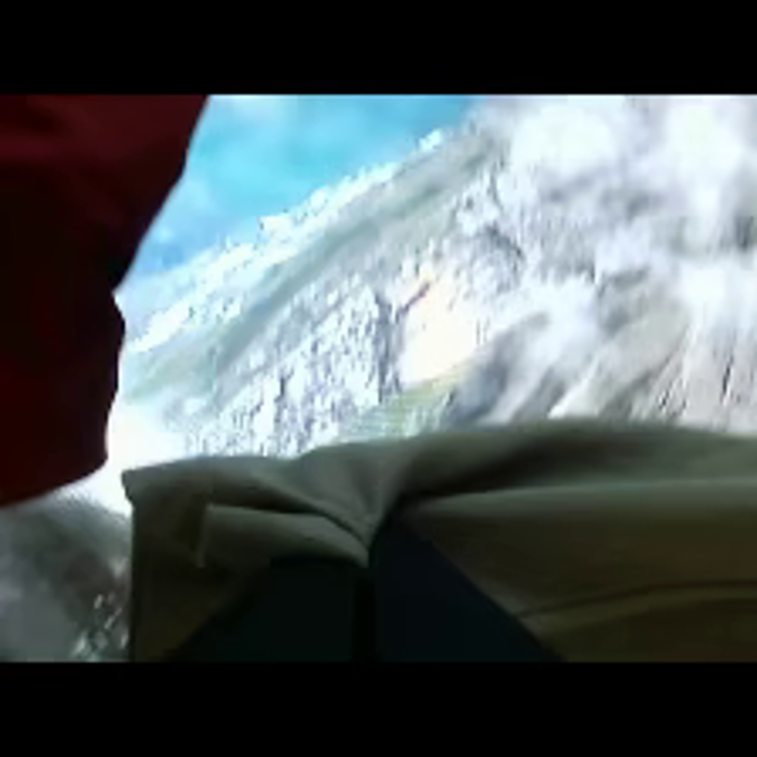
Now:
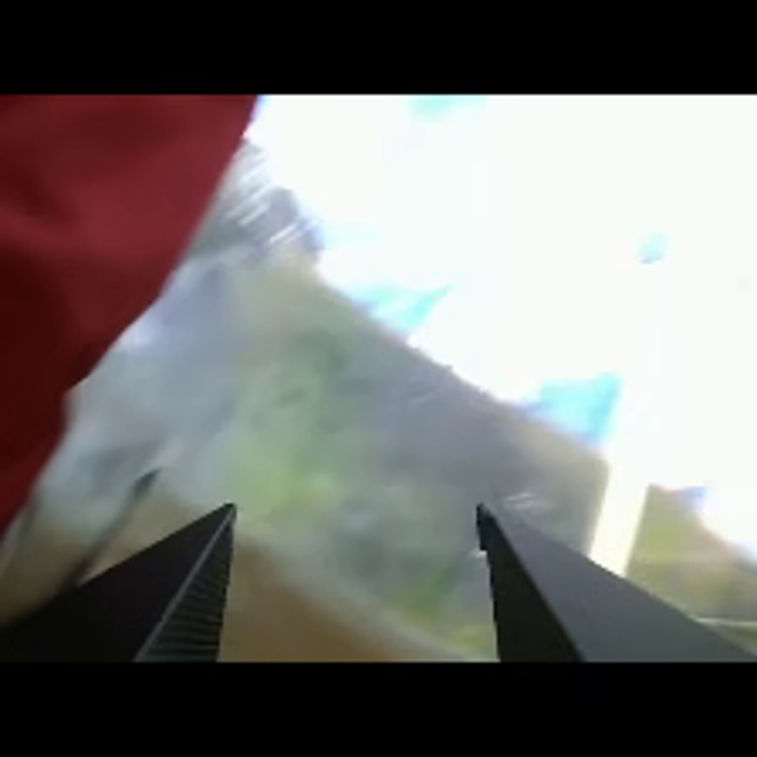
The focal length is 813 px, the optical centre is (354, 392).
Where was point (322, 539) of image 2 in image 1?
[456, 409]
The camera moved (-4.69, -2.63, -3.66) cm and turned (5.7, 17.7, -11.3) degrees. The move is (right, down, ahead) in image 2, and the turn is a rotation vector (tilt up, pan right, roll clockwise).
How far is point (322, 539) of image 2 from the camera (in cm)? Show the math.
Match in image 1: (456, 409)
Lens distortion: small
Corrected for the turn = (456, 409) rotated by (-5.7, -17.7, 11.3) degrees = (190, 486)
Parallax in x = 190 − 322 = -132 px
Pixels from centre = 190 − 354 = -164 px
Depth = (focal length × move right − pixels from centre × move ahead) / parallax = (813 × (-4.69) − (-164) × (-3.66)) / (-132) = (-3812.97 − 600.24) / (-132) = -4413.21 / (-132) = 33.4 cm
